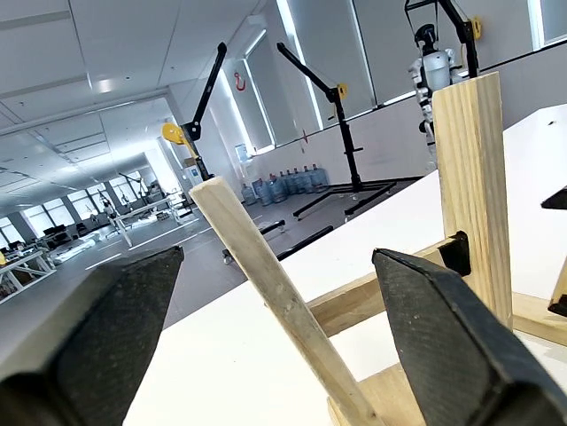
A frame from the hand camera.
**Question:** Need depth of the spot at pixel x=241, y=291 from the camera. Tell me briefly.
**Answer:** About 0.515 m from the camera.

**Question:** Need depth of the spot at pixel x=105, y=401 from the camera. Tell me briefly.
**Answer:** About 0.065 m from the camera.

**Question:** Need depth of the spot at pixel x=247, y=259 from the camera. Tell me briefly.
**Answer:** About 0.136 m from the camera.

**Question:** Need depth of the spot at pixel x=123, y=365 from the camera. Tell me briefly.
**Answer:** About 0.069 m from the camera.

